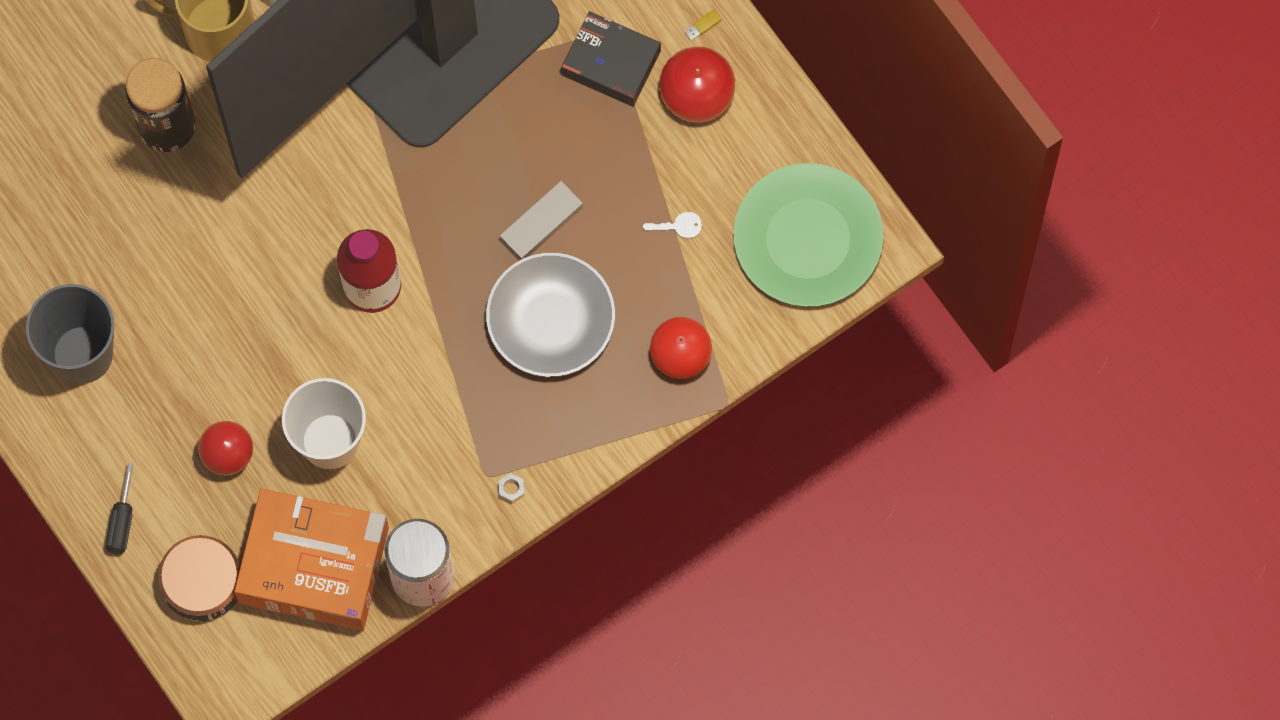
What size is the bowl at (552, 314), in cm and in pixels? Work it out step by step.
Actual size ~ 13.3 cm
Edges: (487, 314), (614, 314)
Size in pixels = 614 - 487 = 127 px
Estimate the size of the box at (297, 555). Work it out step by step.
Actual size ~ 13.8 cm
Edges: (246, 545), (377, 573)
Size in pixels = sqrt((377 - 246)**2 + (573 - 545)**2) = 134 px
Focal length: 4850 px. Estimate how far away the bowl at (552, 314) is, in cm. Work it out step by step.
Depth = focal length * actual size / size in pixels = 4850 * 13.3 / 127 = 507.9 cm
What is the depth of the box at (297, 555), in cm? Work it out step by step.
Depth = focal length * actual size / size in pixels = 4850 * 13.8 / 134 = 499.5 cm
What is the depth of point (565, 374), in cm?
504.8
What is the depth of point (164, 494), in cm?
504.6
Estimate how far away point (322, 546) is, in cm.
497.2
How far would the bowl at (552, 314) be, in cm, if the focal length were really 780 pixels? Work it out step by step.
Depth = focal length * actual size / size in pixels = 780 * 13.3 / 127 = 81.7 cm
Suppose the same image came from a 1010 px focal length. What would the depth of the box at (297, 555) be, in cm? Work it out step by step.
Depth = focal length * actual size / size in pixels = 1010 * 13.8 / 134 = 104.0 cm
